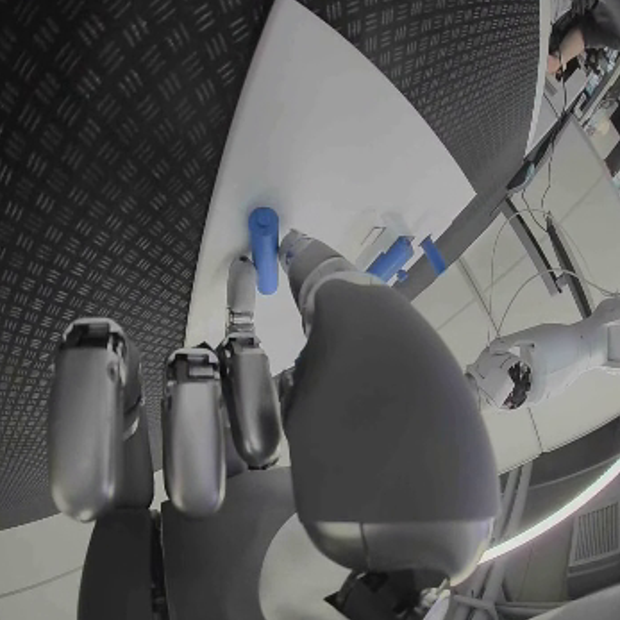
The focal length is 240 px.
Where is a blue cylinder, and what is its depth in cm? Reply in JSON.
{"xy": [263, 222], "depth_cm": 10.5}
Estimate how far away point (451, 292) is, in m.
1.463
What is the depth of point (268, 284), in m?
0.131
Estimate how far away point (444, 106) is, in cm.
10.8
